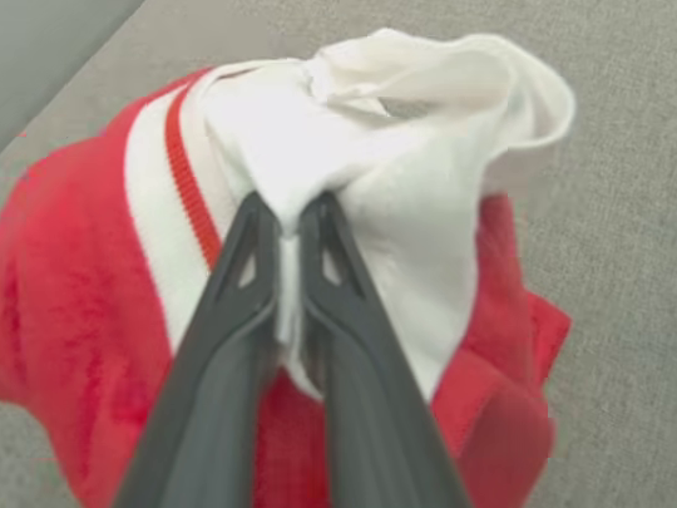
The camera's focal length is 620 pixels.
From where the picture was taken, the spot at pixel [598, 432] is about 24 cm away.
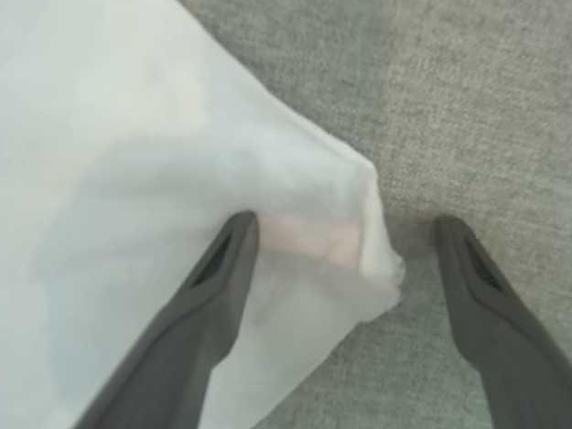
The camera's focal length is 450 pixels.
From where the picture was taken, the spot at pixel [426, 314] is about 10 cm away.
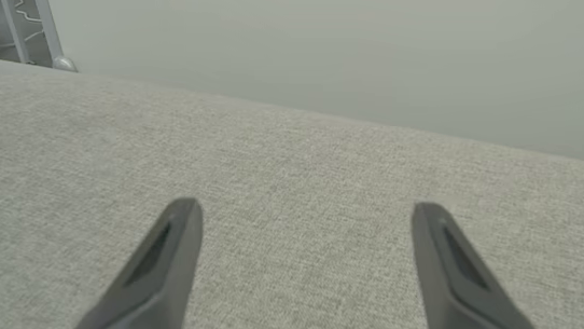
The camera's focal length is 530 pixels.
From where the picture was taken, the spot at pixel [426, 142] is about 26 cm away.
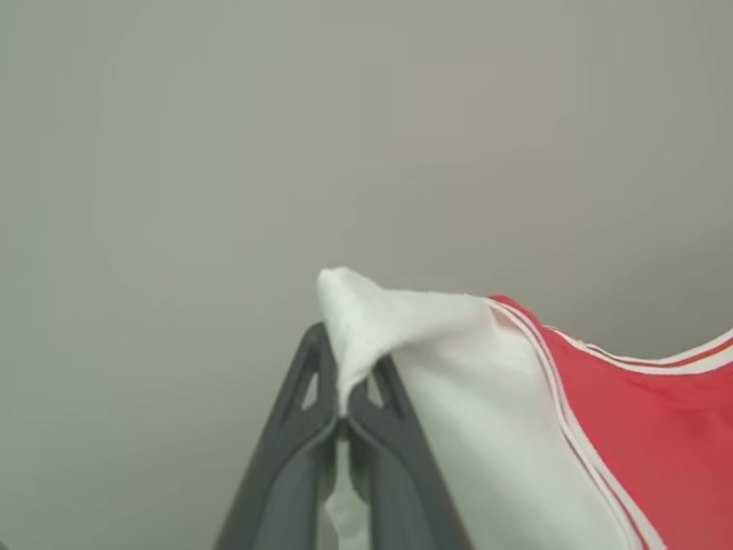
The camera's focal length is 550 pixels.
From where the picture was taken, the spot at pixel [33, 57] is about 28 cm away.
